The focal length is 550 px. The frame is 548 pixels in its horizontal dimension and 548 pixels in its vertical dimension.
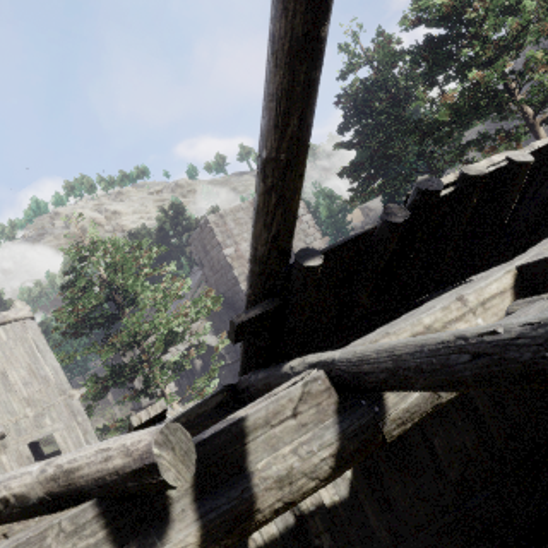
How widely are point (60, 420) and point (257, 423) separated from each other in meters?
11.0

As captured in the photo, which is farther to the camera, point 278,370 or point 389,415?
point 278,370

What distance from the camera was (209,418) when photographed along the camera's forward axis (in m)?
6.97

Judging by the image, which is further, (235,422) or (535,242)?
(535,242)

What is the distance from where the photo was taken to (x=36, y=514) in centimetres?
440

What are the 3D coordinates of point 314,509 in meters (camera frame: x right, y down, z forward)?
(0.45, 3.04, 7.24)

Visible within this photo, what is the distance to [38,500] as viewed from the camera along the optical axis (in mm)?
4251

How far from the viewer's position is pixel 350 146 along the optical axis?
24.1m

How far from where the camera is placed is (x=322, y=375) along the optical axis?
5.00 m

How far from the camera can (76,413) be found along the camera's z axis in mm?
13947

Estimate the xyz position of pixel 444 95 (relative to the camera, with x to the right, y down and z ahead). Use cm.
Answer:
(356, -391, 1308)

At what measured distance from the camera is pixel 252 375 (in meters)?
7.02

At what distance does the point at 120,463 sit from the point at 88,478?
16.0 inches

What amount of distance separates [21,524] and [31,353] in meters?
9.02

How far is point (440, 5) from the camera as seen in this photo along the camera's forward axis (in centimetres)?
1372

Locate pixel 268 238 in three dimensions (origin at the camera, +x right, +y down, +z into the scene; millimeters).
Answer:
(-107, -345, 5622)

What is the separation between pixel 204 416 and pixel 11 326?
30.8 ft

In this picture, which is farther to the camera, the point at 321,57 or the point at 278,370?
the point at 278,370

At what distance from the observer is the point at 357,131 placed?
1006 inches

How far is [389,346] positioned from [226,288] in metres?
27.7

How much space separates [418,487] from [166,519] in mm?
4952

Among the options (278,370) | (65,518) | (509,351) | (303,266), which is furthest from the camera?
(278,370)

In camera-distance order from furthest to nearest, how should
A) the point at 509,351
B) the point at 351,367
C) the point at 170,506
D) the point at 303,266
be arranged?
the point at 303,266 > the point at 351,367 > the point at 170,506 > the point at 509,351
